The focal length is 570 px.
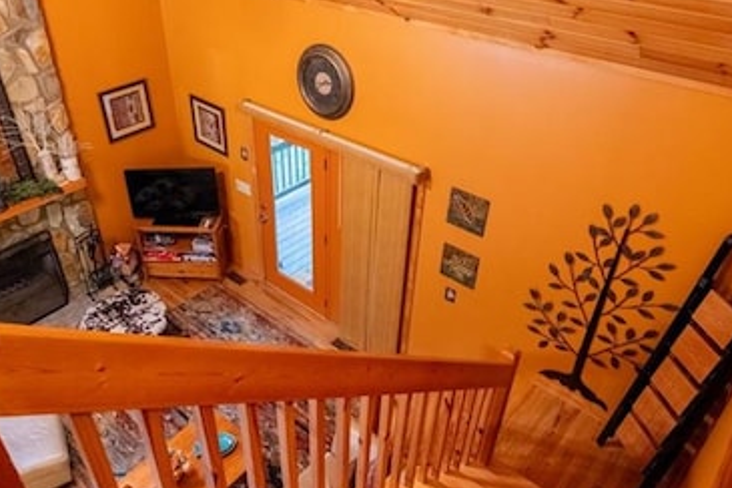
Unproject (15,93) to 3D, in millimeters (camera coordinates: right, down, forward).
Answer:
(-2729, -1168, 4218)

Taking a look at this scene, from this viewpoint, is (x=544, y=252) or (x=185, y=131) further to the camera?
(x=185, y=131)

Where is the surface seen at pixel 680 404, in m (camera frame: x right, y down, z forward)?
(1.61, 0.82, 3.02)

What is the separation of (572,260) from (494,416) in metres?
1.05

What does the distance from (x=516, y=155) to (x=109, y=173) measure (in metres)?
3.70

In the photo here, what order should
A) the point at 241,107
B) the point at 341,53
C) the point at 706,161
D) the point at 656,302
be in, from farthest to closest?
the point at 241,107, the point at 341,53, the point at 656,302, the point at 706,161

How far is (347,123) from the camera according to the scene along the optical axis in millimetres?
4040

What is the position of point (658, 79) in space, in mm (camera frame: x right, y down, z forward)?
(1359, -770, 2713)

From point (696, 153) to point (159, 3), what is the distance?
4.31 meters

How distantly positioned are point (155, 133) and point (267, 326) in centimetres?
213

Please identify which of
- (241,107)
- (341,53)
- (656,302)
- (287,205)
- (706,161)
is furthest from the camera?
(287,205)

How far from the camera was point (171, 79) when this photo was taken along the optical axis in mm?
5202

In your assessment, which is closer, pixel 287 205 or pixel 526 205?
pixel 526 205

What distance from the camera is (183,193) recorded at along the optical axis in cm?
527

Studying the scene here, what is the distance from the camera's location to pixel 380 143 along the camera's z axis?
3.93 meters

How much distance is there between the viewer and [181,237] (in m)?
5.54

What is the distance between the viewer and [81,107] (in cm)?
468

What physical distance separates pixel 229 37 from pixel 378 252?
2096 millimetres

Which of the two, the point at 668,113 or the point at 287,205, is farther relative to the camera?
the point at 287,205

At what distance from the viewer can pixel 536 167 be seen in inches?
130

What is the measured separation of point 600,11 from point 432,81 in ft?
4.05

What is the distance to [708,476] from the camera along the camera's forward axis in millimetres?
2303

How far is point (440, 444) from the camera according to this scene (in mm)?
2801
